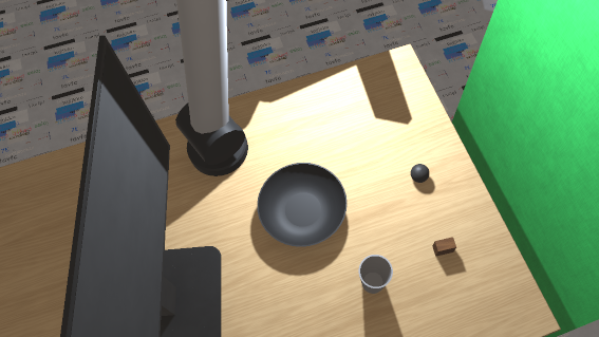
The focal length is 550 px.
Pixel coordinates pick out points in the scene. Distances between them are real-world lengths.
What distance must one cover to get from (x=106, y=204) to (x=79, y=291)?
5.53 inches

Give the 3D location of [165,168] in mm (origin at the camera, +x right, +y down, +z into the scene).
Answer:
(-262, -1, 1109)

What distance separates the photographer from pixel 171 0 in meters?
2.739

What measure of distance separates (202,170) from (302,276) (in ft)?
1.078

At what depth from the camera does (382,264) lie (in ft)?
3.613

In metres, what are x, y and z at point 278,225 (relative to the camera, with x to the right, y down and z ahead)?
(-0.044, 0.123, 1.204)

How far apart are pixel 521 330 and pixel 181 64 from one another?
1954 mm

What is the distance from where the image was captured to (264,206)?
1211 millimetres

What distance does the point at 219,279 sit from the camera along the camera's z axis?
3.823ft

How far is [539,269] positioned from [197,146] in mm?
1113

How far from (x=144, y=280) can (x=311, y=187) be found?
44.0cm

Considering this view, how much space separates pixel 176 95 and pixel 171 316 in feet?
5.007

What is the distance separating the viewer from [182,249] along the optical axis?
1.197m

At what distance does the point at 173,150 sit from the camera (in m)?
1.310

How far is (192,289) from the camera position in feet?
3.805

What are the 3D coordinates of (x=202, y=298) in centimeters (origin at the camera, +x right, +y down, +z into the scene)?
(-19.6, 26.4, 115.1)

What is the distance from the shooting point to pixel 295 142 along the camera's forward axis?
1.300 m

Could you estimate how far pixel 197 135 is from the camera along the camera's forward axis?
116.6 cm
